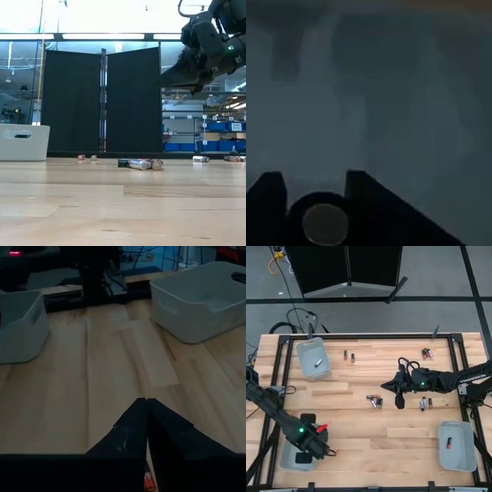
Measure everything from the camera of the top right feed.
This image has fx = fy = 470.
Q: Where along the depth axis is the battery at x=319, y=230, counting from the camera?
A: 3.4 in
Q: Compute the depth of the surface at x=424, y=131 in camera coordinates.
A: 7.2 in
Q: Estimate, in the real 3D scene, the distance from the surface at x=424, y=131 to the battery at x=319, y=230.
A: 4.1 in
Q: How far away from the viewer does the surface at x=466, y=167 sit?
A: 7.6 in
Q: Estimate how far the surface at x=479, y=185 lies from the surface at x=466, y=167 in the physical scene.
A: 0.4 in
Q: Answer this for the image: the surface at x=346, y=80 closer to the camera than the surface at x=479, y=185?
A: Yes
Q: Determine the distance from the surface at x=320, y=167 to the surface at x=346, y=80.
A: 1.5 in
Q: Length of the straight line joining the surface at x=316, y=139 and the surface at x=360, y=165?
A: 0.8 in
